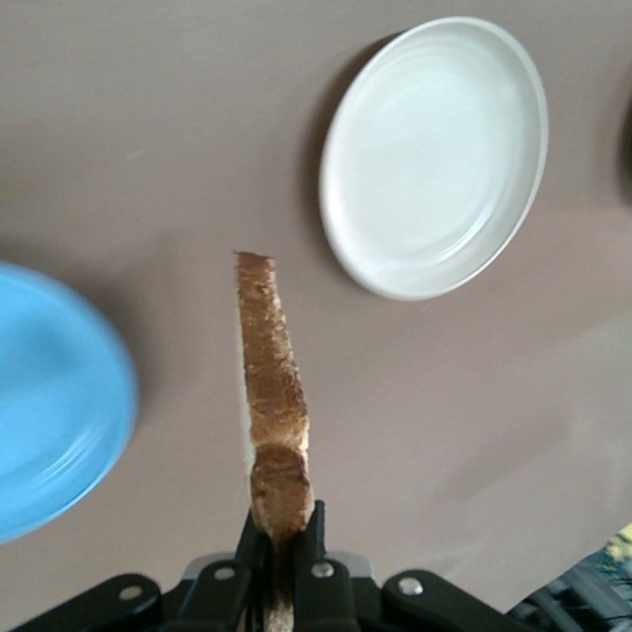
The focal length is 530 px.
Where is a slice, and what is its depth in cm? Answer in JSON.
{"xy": [269, 394], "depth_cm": 15.1}
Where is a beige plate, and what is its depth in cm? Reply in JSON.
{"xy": [432, 156], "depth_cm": 39.7}
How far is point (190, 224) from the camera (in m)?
0.347
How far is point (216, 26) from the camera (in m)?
0.305
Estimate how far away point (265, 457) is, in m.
0.139
